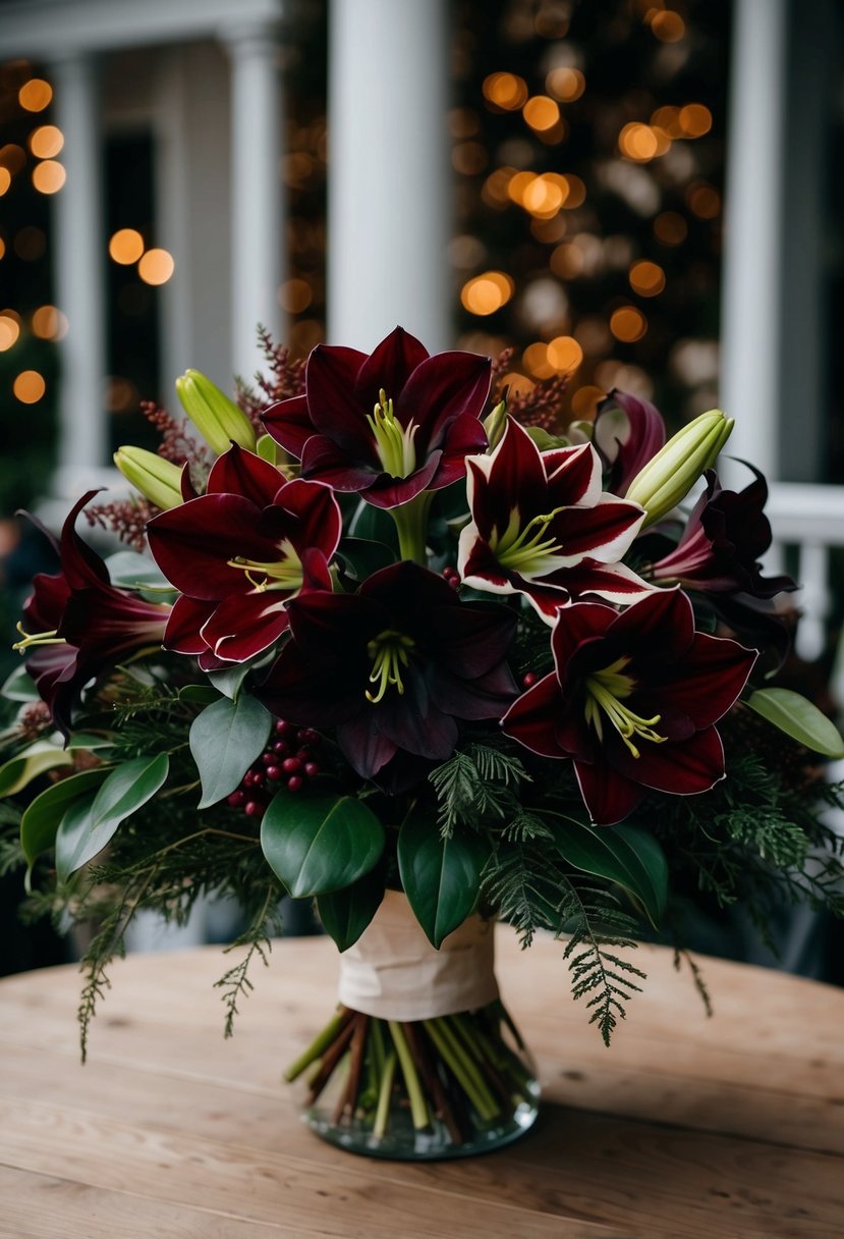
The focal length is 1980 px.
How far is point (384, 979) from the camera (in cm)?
134.0
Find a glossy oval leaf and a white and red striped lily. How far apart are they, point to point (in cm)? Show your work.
Glossy oval leaf: at (440, 873), depth ≈ 119.9 cm
White and red striped lily: at (547, 527), depth ≈ 120.4 cm
Gap in the image plane ≈ 22.0 cm
Depth gap = 120.4 - 119.9 = 0.5 cm
Straight-line distance = √(gap in the image plane² + depth gap²) = √(22.0² + 0.5²) = 22.0 cm
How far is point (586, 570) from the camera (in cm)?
120.4
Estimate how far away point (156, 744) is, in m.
1.27
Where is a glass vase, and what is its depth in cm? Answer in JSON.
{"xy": [417, 1047], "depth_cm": 135.0}
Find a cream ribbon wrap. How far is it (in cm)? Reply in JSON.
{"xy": [417, 967], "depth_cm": 133.6}
